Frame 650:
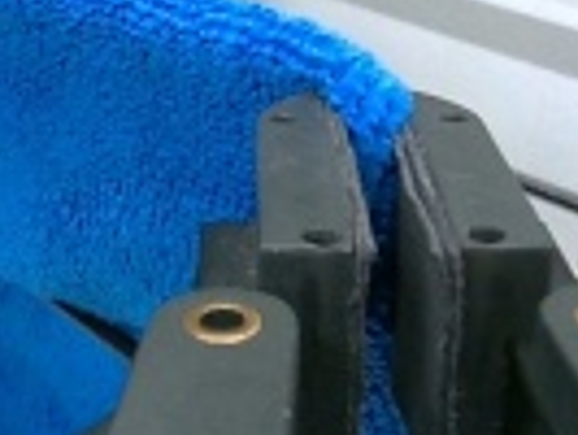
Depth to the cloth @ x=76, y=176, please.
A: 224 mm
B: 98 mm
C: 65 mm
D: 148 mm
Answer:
D: 148 mm
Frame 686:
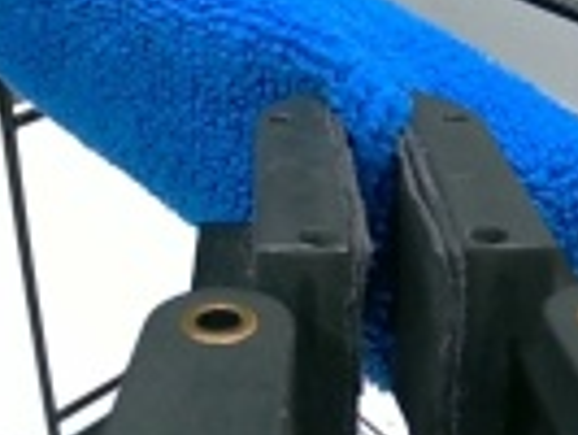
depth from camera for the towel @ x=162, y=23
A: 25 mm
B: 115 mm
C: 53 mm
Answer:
B: 115 mm
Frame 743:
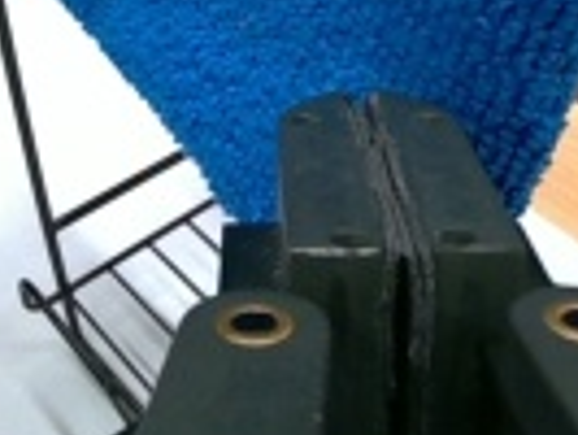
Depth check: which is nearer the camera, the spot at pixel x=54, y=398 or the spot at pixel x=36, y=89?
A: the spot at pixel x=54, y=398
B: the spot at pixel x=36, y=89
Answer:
A: the spot at pixel x=54, y=398
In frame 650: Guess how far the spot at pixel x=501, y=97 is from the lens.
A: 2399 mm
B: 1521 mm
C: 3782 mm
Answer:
B: 1521 mm
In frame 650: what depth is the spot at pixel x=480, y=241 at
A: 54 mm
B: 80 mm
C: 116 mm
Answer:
B: 80 mm
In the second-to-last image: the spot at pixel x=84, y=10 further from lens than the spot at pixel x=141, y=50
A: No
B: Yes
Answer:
B: Yes
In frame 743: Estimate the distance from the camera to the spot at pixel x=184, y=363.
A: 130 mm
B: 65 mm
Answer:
B: 65 mm
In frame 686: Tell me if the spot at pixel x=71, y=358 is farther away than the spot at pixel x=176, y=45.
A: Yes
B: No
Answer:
A: Yes
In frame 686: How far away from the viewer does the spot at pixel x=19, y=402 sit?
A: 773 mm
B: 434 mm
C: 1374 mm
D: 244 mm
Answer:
B: 434 mm
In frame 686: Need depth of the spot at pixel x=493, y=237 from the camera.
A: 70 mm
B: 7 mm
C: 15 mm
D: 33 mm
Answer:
A: 70 mm
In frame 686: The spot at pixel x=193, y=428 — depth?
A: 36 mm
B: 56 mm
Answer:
B: 56 mm
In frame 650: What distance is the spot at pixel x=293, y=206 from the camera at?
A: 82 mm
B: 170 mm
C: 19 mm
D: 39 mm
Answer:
A: 82 mm
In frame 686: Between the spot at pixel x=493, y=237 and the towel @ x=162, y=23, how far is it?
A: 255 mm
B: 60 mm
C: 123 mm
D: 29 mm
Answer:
B: 60 mm
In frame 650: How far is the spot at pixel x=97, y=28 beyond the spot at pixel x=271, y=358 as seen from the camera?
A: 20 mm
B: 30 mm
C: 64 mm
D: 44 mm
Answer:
C: 64 mm
